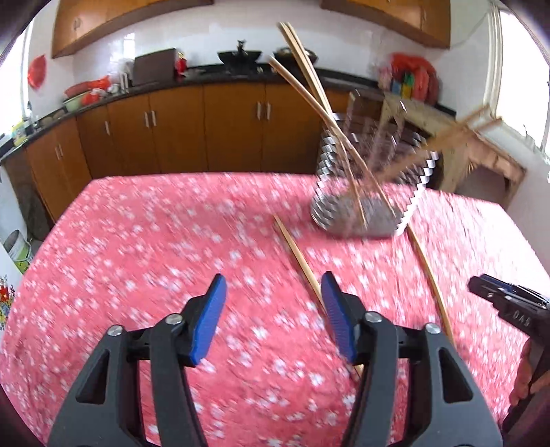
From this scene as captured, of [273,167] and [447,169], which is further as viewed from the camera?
[273,167]

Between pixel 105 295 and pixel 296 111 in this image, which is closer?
pixel 105 295

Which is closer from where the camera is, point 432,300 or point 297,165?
point 432,300

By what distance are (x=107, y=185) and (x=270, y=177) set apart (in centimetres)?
31.3

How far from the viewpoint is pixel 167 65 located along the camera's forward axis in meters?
1.218

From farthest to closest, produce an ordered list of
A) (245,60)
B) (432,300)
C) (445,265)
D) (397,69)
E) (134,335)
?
(397,69)
(245,60)
(445,265)
(432,300)
(134,335)

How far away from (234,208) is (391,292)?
0.736ft

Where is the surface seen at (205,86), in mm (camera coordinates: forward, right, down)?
(1019, -410, -814)

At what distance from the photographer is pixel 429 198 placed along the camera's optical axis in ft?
1.190

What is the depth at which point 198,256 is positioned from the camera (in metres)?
0.220

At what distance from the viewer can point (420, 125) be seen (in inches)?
30.59

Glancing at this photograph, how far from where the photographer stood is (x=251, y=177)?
1.146ft

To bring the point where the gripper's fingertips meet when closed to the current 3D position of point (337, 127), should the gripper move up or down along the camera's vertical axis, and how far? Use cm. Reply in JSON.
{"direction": "up", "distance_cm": 13.1}

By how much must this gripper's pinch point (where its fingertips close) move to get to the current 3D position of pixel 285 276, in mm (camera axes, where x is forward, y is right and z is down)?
(78, 12, 19)

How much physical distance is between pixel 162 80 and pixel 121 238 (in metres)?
1.700

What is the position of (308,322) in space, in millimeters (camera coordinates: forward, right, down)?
(173, 30, 87)

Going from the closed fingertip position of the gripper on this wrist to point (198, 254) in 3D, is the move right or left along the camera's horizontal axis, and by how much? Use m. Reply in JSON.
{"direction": "left", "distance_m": 0.083}

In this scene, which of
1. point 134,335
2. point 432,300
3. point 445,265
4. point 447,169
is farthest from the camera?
point 447,169

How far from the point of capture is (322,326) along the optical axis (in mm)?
170

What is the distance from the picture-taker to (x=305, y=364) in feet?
0.467

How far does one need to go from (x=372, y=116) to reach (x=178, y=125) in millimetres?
1276

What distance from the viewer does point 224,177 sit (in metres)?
0.345

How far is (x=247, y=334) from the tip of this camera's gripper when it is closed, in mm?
70

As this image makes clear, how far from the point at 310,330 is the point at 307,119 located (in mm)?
1300

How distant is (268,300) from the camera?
0.616 ft

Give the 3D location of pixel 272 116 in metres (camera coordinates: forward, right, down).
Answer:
(1.190, -0.011, -0.661)

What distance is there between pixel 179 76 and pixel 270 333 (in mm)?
1813
